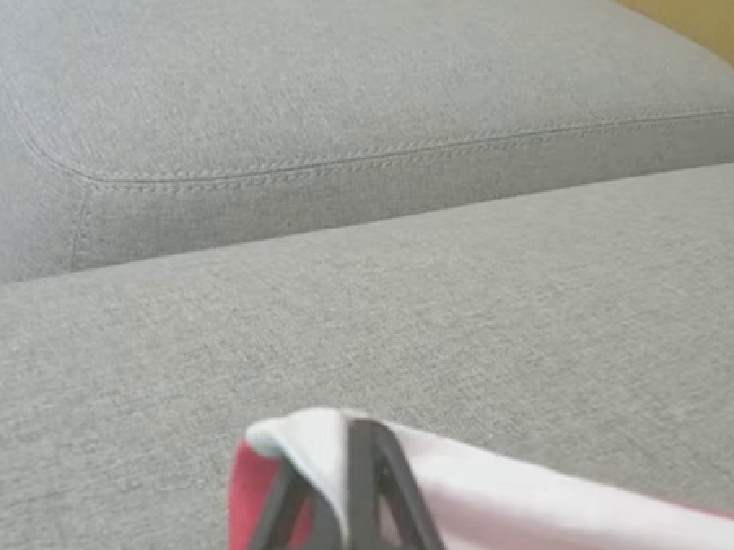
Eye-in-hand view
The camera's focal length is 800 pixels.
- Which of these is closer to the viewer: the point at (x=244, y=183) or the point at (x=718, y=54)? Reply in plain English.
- That's the point at (x=244, y=183).
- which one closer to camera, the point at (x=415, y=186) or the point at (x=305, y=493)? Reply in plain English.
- The point at (x=305, y=493) is nearer.
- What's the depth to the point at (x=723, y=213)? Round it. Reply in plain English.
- 33 cm, roughly.
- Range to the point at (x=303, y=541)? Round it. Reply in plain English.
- Maybe 8 cm.
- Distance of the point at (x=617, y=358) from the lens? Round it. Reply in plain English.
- 22 cm from the camera.
